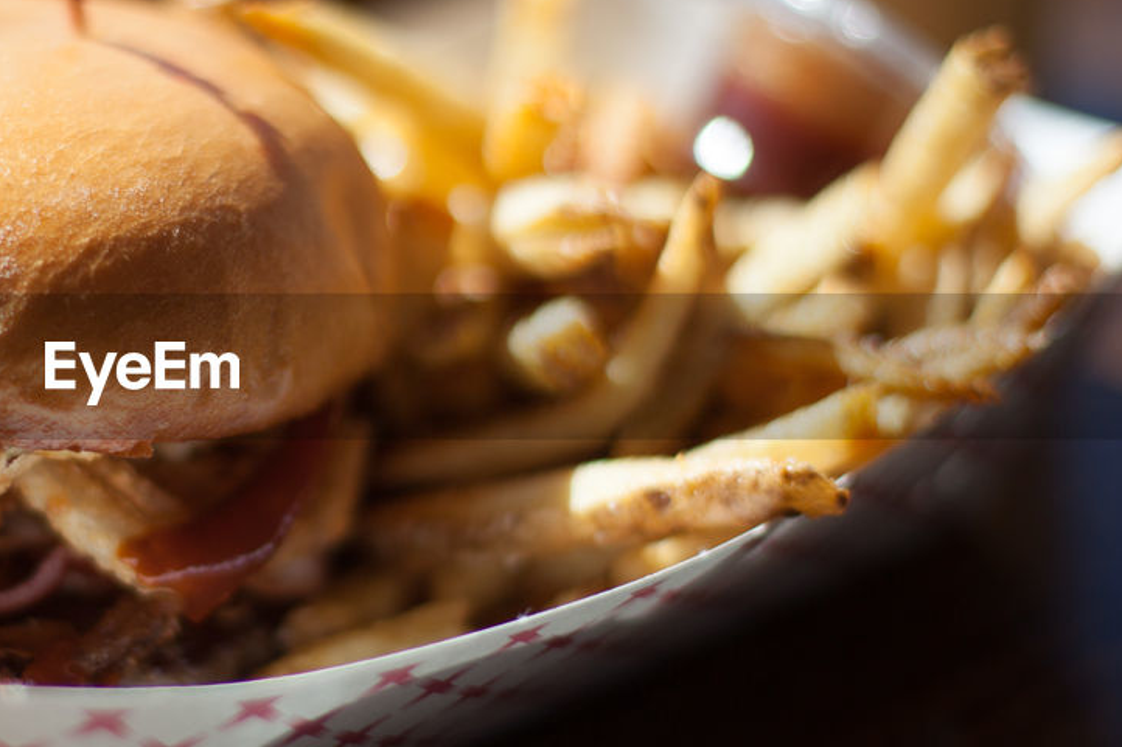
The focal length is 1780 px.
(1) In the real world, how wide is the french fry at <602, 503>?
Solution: 1 cm
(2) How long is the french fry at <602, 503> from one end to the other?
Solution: 7 cm
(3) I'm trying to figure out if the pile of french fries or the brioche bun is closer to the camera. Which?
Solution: The brioche bun
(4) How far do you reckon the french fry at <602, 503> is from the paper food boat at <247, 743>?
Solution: 6 cm
